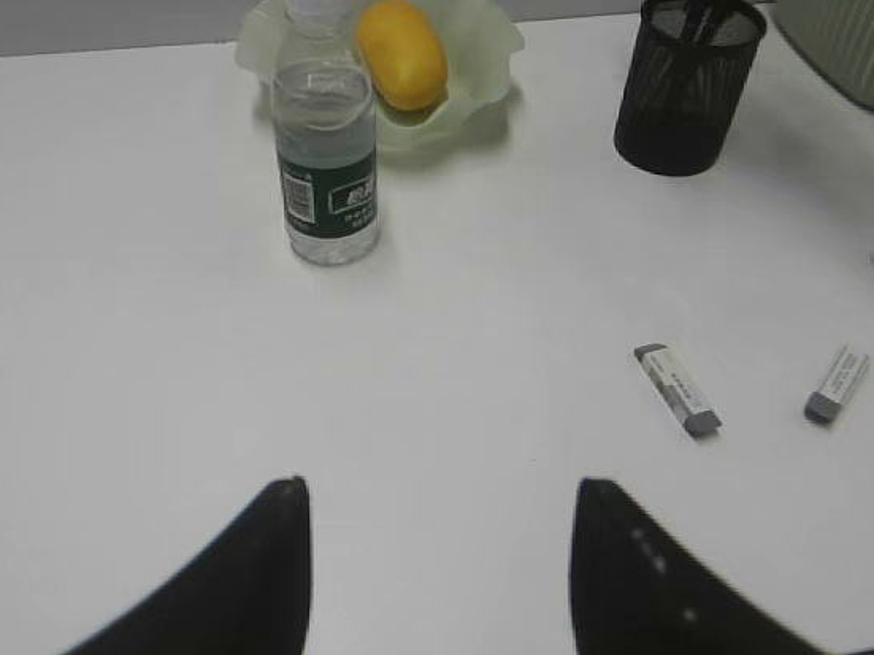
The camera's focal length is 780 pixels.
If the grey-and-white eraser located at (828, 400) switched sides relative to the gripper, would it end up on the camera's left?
yes
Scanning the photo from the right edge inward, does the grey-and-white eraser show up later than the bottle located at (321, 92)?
no
